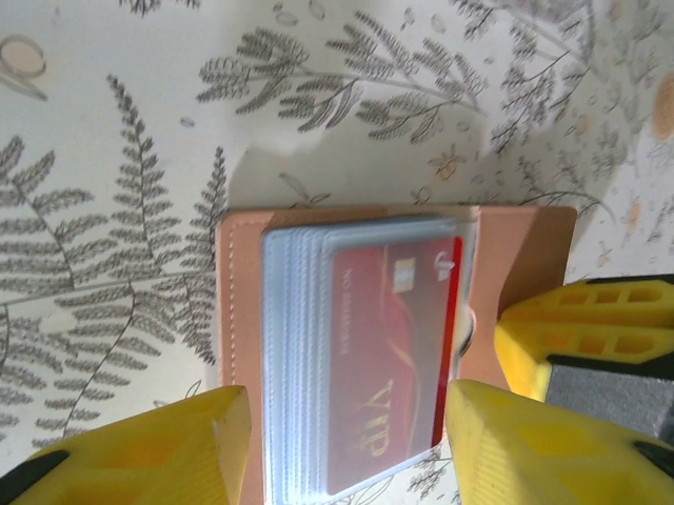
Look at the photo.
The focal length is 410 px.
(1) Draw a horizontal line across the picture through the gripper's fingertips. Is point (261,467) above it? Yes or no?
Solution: No.
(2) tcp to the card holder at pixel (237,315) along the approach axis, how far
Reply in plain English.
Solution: The forward distance from the fingertips along the gripper's pointing direction to the card holder at pixel (237,315) is 0.027 metres.
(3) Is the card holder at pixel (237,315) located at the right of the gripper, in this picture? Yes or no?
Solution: No
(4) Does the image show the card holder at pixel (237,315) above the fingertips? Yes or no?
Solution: Yes.
